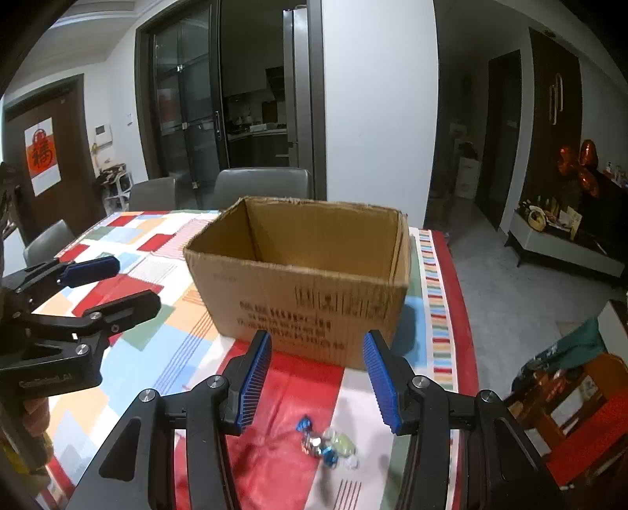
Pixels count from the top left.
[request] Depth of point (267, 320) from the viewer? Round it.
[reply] Estimated at 10 in.
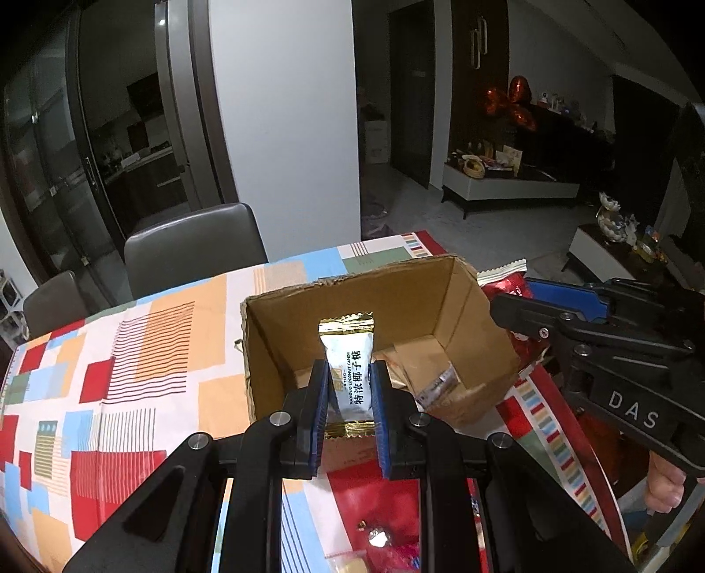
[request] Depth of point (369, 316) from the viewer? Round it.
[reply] Estimated at 5 in.
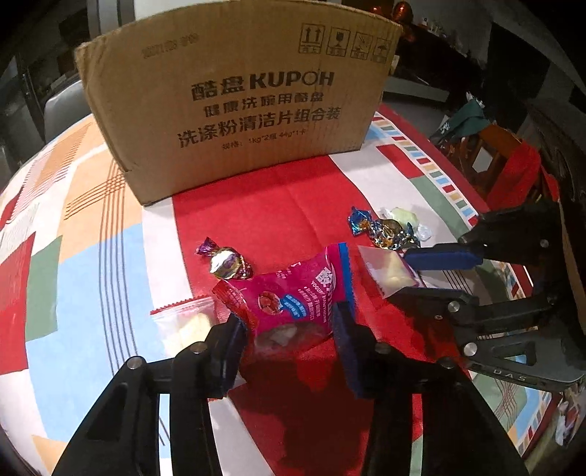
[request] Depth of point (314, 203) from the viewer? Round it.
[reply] Estimated at 7 in.
